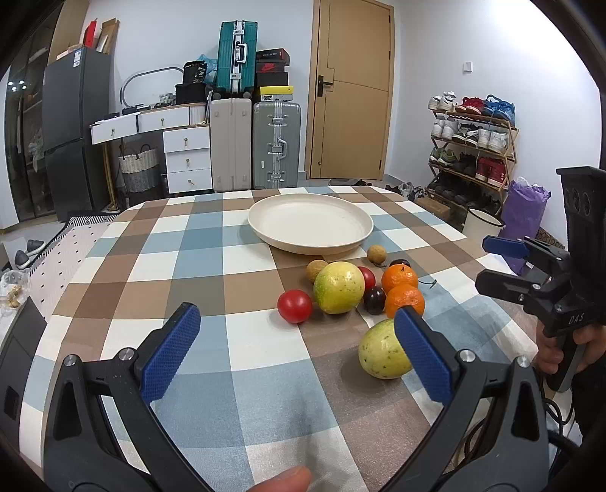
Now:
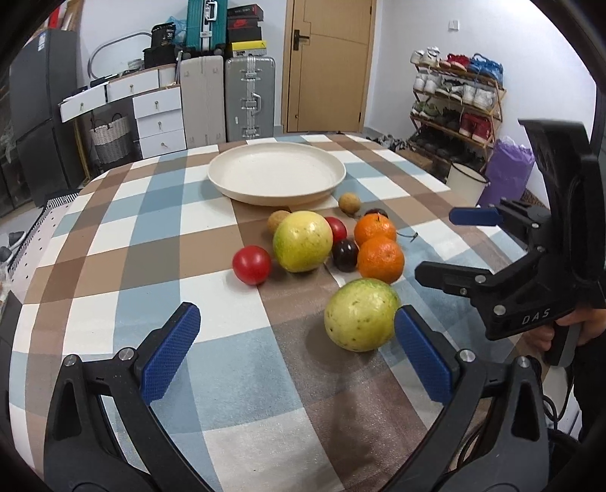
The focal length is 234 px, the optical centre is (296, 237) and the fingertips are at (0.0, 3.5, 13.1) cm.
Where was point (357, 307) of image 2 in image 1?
[388, 341]
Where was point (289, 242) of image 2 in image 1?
[330, 288]
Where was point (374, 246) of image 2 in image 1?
[399, 292]
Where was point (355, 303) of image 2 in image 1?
[386, 337]
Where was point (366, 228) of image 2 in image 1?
[393, 277]
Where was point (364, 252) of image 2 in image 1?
[391, 298]
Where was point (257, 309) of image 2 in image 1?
[298, 343]
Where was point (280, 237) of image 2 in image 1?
[322, 284]
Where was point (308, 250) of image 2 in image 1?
[346, 295]
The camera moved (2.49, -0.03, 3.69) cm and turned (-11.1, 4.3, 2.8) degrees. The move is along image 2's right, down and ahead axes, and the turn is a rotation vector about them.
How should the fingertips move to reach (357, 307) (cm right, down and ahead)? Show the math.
Same point in image 1: (388, 341)
Lens distortion: too large to triangulate
Depth: about 15.4 cm
Right of the camera: about 4.2 cm
Down from the camera: about 4.9 cm
Offset = (right, down, depth) - fingertips = (4.2, 4.9, 15.4) - (0.0, 3.5, 13.1) = (4.2, 1.4, 2.3) cm
Would closing now pinch that exact spot? no
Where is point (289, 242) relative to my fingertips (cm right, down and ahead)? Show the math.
Same point in image 1: (330, 288)
Lens distortion: small
Without the rotation = (330, 288) rotated by (11.1, -4.3, -2.8) degrees = (313, 240)
Parallax in x = 313 - 289 = 24 px
Pixels from centre = 313 - 296 = 17 px
Depth = (focal length * move right - pixels from centre * move ahead) / parallax = (234 * 2.49 - 17 * 3.69) / 24 = (582.66 - 62.73) / 24 = 519.93 / 24 = 21.7 cm
Right of the camera = (x - centre x) * depth / focal length = (289 - 296) * 21.7 / 234 = -0.6 cm
Down from the camera = (y - centre y) * depth / focal length = (242 - 237) * 21.7 / 234 = 0.5 cm
Offset = (right, down, depth) - fingertips = (-0.6, 0.5, 21.7) - (0.0, 3.5, 13.1) = (-0.6, -3.0, 8.6) cm
Would closing now pinch that exact spot? no
